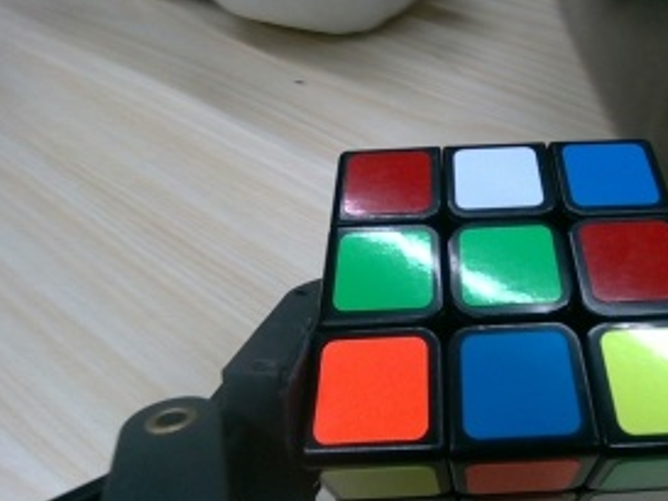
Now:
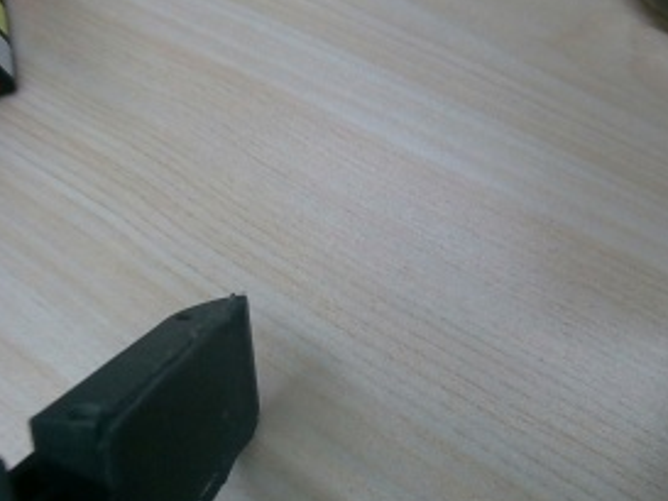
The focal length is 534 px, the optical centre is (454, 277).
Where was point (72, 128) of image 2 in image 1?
[235, 263]
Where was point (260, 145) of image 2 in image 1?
hidden
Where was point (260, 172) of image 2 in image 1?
hidden
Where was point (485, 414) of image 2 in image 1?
hidden
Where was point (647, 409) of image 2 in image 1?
hidden
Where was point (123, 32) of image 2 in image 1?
[268, 190]
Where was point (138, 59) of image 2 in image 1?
[280, 212]
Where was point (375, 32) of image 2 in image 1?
hidden
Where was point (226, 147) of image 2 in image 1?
hidden
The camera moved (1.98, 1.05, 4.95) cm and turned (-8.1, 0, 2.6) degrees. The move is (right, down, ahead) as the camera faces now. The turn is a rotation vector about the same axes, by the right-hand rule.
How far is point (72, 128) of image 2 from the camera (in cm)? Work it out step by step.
Same point in image 1: (235, 263)
Lens distortion: small
Without the rotation = (235, 263) rotated by (8.1, 0, -2.6) degrees = (230, 197)
Parallax in x = 230 - 72 = 158 px
Pixels from centre = 230 - 454 = -224 px
Depth = (focal length · move right - pixels from centre · move ahead) / parallax = (534 · 1.98 - (-224) · 4.95) / 158 = (1057.32 - (-1108.8)) / 158 = 2166.12 / 158 = 13.7 cm
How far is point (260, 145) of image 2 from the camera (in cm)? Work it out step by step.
Same point in image 1: hidden, so can't triangulate
Depth by eye ≈ 13.0 cm
